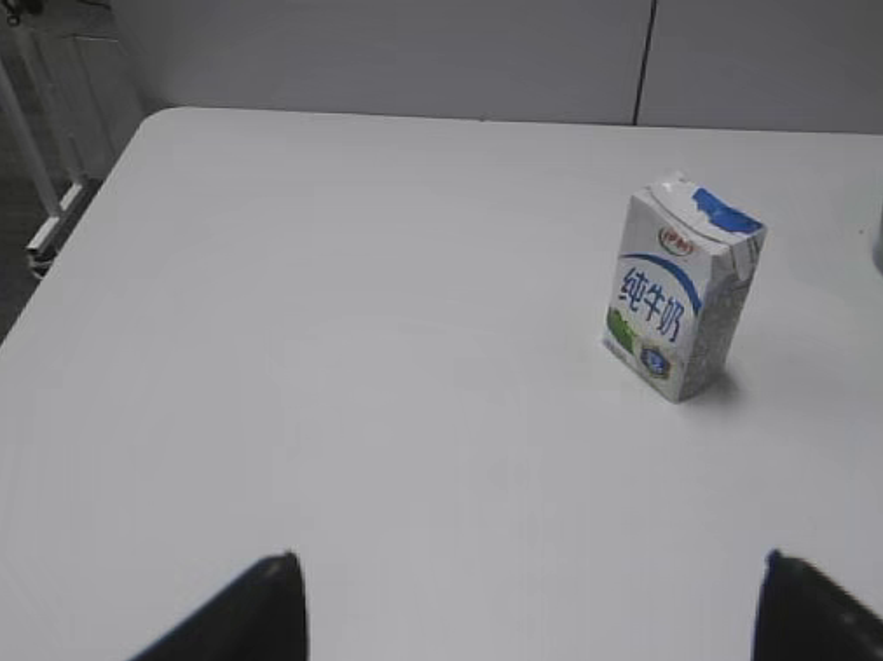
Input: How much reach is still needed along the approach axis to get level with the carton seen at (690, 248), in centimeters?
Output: 32.4 cm
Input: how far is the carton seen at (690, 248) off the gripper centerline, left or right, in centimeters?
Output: right: 8.3 cm
